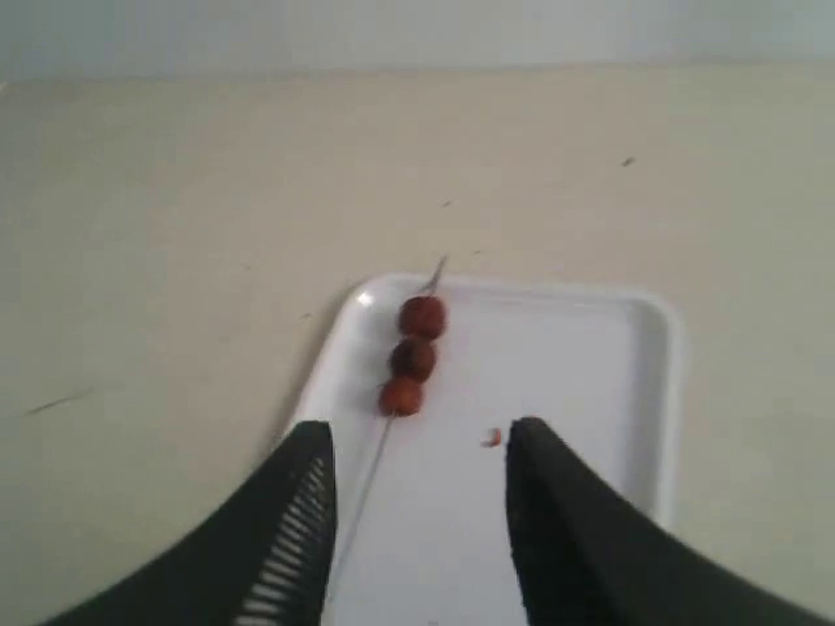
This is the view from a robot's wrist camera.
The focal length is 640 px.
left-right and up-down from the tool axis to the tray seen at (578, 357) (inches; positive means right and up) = 3.5, -3.3
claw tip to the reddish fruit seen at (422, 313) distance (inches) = 9.5
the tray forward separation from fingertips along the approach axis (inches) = 8.2
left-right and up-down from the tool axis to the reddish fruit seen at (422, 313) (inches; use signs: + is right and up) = 0.2, -2.6
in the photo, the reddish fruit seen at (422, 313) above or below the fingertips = above
